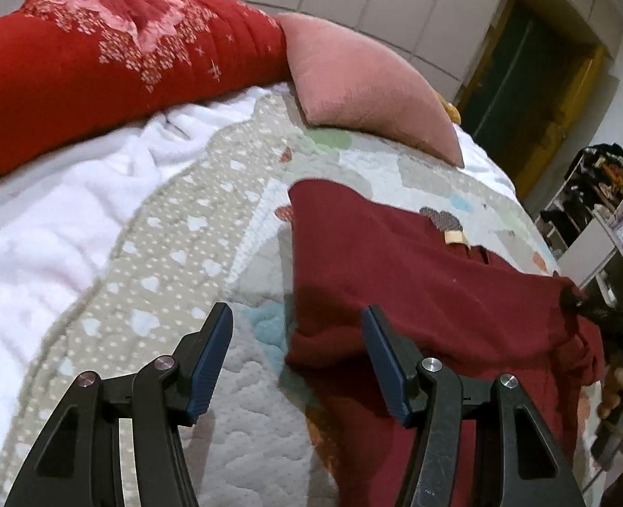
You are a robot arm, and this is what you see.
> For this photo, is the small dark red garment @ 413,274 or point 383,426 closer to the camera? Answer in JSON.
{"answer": "point 383,426"}
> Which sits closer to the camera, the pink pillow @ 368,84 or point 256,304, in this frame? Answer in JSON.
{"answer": "point 256,304"}
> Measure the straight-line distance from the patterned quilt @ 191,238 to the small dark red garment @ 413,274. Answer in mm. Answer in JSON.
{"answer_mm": 170}
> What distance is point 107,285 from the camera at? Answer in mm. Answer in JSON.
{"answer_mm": 146}
